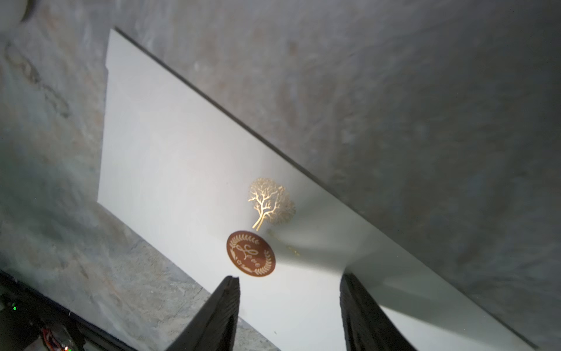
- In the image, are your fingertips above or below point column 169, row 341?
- above
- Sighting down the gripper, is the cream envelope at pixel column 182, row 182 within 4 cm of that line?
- no
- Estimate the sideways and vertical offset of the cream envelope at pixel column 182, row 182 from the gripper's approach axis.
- 2.3 in to the left, 1.4 in up
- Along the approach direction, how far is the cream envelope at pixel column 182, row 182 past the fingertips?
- 1.2 in
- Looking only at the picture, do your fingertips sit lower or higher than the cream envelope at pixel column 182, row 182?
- lower
